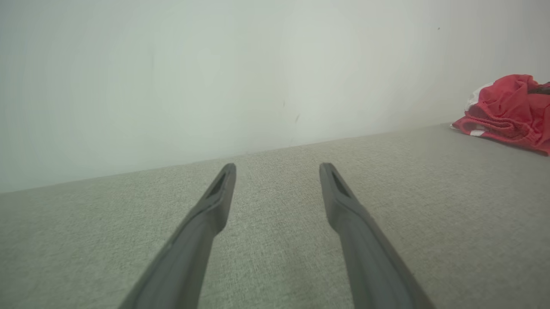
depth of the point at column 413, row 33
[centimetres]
about 51.2 centimetres
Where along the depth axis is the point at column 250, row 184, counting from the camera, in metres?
about 0.224 metres
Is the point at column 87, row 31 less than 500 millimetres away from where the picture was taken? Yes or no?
yes
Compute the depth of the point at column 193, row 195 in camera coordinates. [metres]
about 0.210 metres
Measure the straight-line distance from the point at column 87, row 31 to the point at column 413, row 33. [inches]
about 27.1 inches
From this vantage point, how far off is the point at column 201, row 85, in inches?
about 15.7 inches
